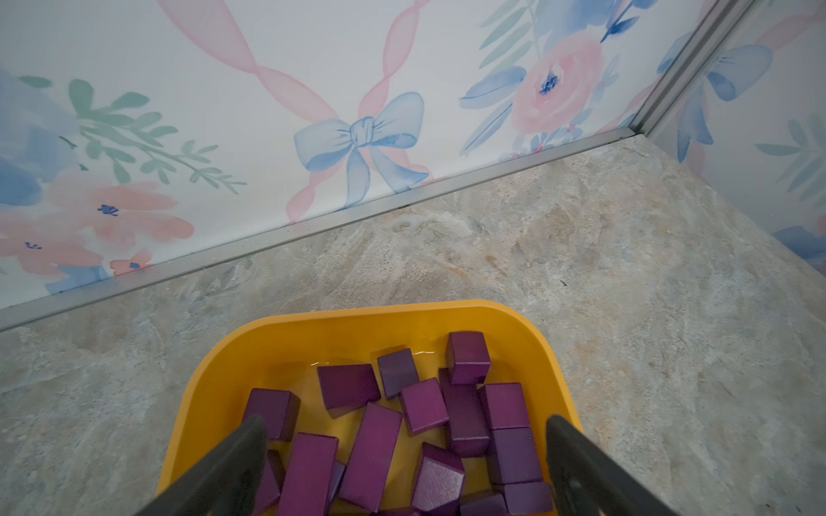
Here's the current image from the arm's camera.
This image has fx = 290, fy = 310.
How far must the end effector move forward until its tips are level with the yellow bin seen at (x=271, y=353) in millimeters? 106mm
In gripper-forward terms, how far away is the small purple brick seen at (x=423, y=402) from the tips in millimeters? 85mm
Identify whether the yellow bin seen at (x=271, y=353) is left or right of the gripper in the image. left
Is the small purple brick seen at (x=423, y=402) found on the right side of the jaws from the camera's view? yes
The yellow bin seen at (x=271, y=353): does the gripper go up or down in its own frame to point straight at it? down
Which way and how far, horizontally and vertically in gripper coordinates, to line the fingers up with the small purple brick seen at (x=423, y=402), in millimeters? right by 12mm, down by 95mm
